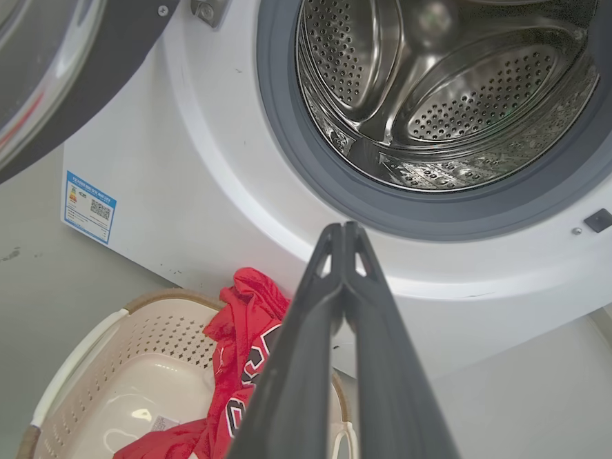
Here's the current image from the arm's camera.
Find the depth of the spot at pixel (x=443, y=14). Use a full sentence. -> The spot at pixel (x=443, y=14) sits 54.3 cm from the camera.
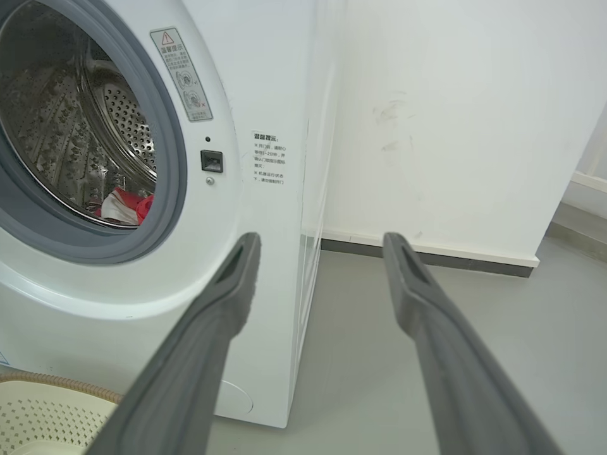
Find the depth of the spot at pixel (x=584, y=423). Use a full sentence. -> The spot at pixel (x=584, y=423) sits 56.9 cm from the camera.
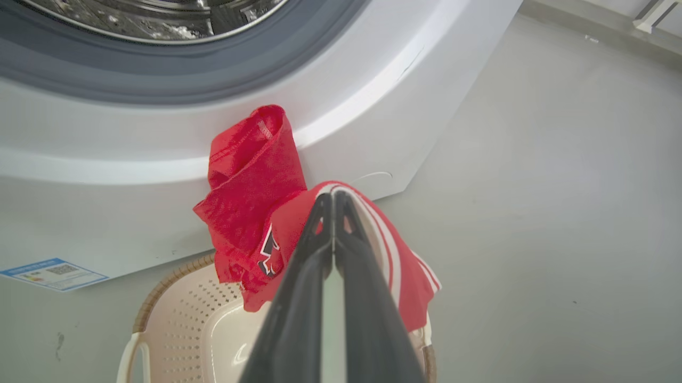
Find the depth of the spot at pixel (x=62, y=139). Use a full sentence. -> The spot at pixel (x=62, y=139) sits 21.1 cm from the camera.
